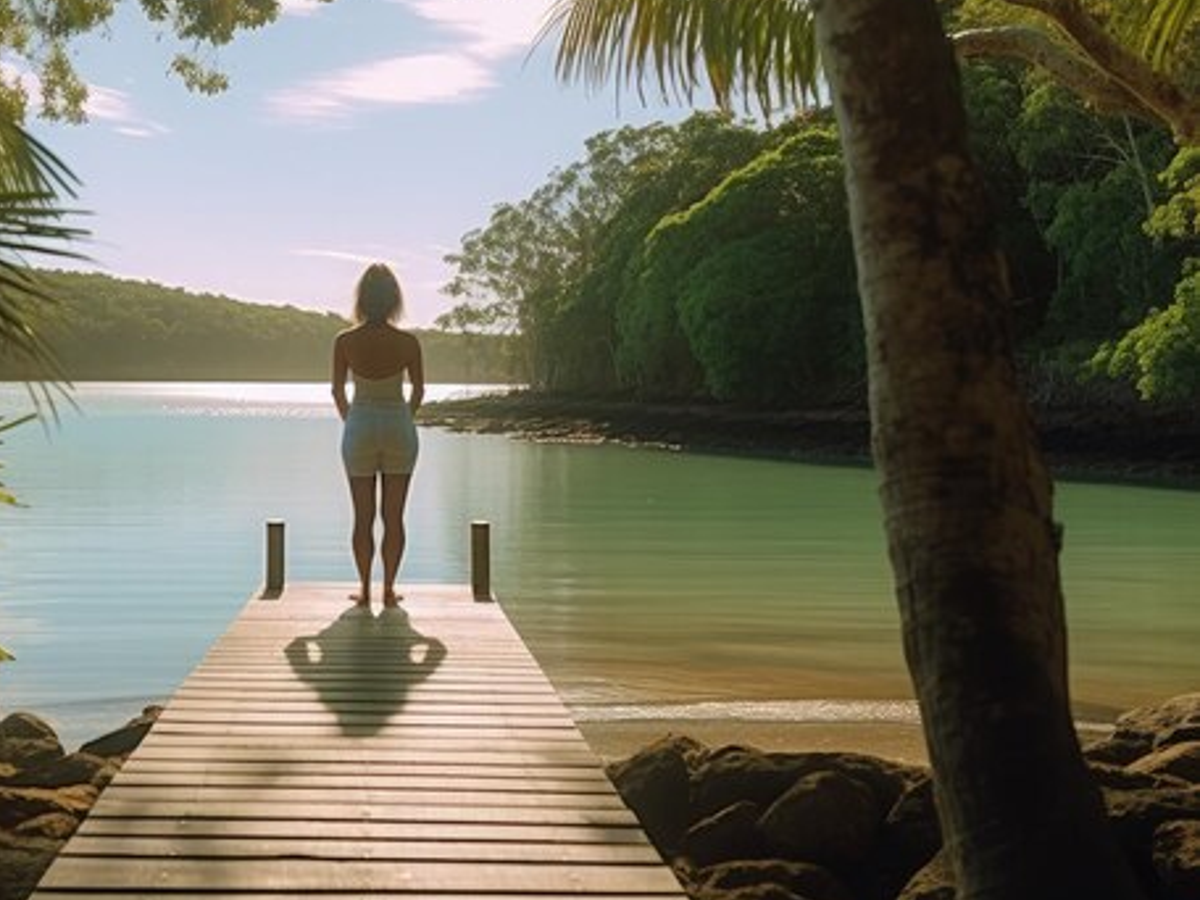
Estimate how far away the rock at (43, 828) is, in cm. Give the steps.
Endpoints: (15, 826), (77, 826)
Physical span ≈ 23.6 cm
Span in pixels = 77 − 15 = 62 px
Focal length ≈ 1610 px
Distance from the camera = focal length × physical span / span in pixels = 1610 × 23.6 / 62 = 612.8 cm
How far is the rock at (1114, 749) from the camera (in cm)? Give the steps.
Endpoints: (1085, 746), (1150, 751)
Physical span ≈ 33.1 cm
Span in pixels = √((1150 − 1085)² + (751 − 746)²) = 65 px
Distance from the camera = focal length × physical span / span in pixels = 1610 × 33.1 / 65 = 819.9 cm
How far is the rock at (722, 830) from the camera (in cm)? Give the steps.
Endpoints: (684, 839), (761, 838)
Physical span ≈ 32.0 cm
Span in pixels = √((761 − 684)² + (839 − 838)²) = 77 px
Distance from the camera = focal length × physical span / span in pixels = 1610 × 32.0 / 77 = 669.1 cm
